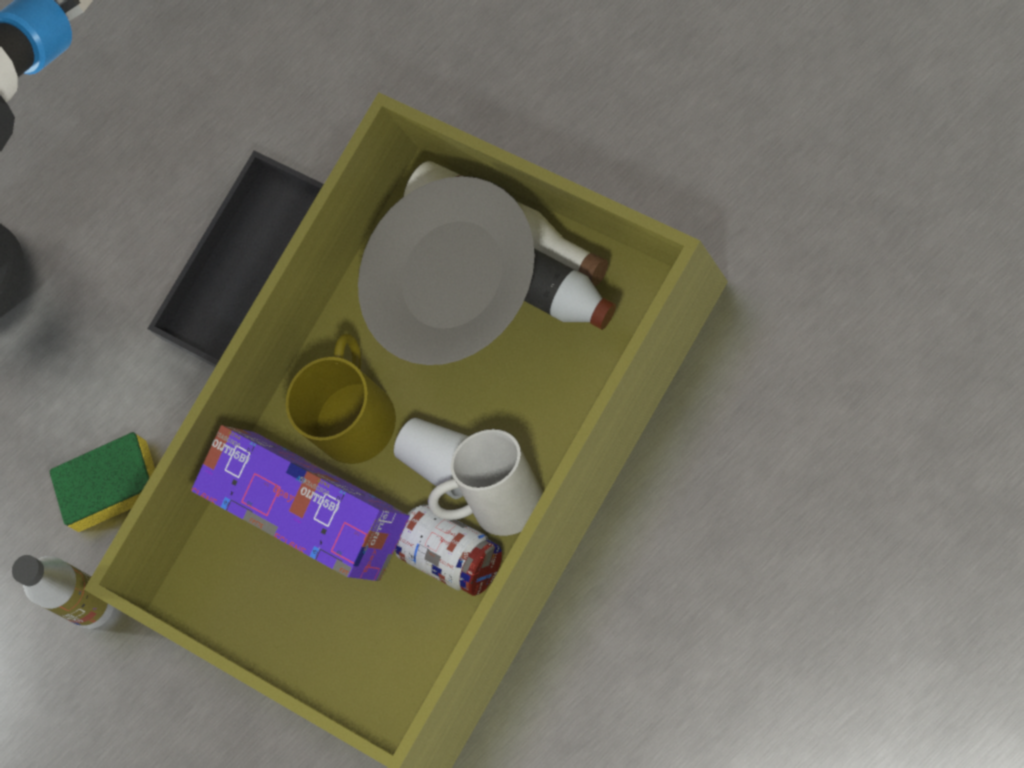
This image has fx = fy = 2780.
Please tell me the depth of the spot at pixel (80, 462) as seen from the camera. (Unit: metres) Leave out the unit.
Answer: 2.99
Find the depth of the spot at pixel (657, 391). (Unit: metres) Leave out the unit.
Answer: 2.83
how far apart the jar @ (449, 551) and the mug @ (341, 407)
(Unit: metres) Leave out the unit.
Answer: 0.24
